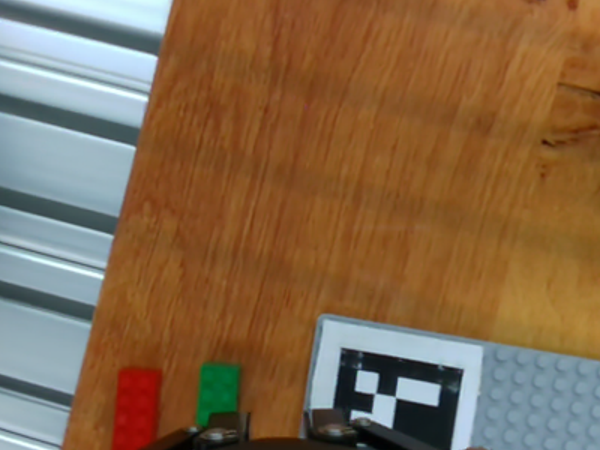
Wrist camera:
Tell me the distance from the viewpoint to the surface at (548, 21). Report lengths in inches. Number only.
11.1
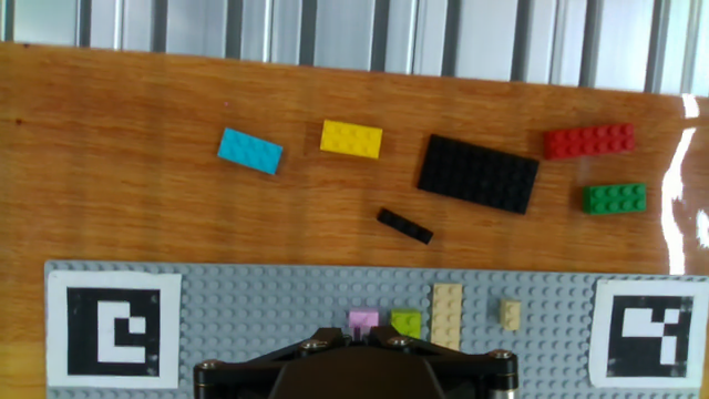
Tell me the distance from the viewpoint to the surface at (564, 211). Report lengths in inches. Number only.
11.3
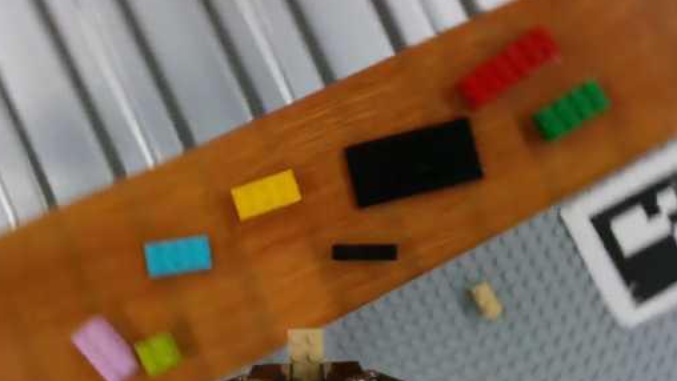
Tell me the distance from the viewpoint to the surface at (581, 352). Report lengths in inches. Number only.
11.8
